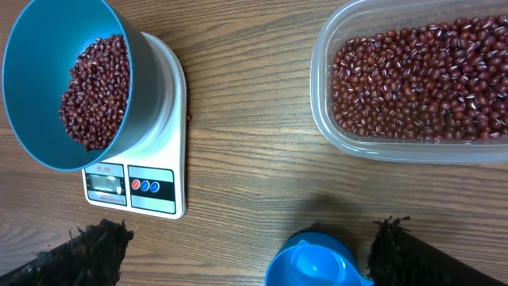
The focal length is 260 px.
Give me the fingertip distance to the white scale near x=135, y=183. 266 millimeters.
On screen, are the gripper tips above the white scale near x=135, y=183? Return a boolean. False.
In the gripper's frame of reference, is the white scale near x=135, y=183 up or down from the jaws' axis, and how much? Down: 107 millimeters.
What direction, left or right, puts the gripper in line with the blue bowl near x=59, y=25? Left.
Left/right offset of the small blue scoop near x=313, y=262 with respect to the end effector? Right: 63 millimeters.
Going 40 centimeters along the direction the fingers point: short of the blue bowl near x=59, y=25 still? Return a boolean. False
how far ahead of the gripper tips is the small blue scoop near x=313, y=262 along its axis 119 millimeters.
